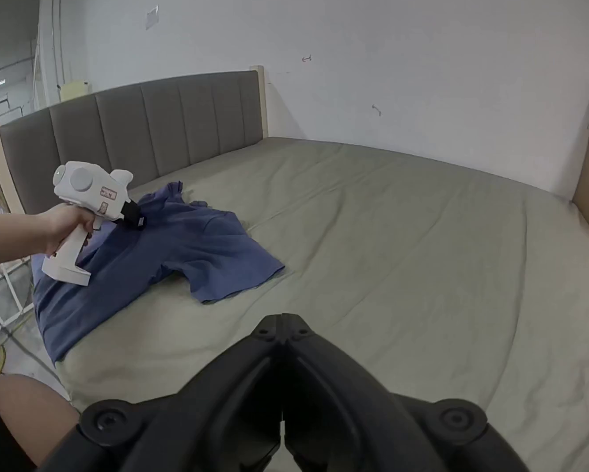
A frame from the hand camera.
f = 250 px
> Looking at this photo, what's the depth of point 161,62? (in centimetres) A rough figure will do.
approx. 143 centimetres
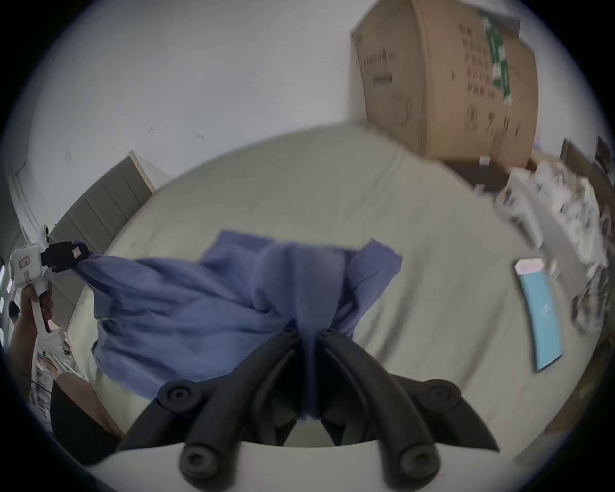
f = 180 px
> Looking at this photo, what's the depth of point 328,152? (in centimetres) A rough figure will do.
approx. 51 centimetres
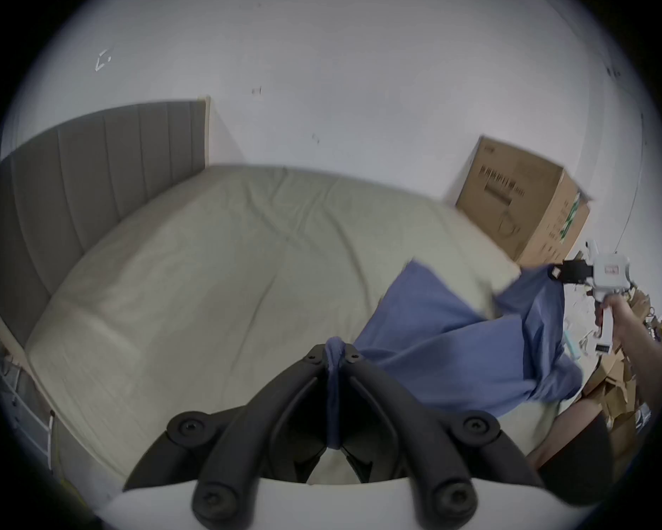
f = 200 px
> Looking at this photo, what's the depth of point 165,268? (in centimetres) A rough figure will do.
approx. 29 centimetres
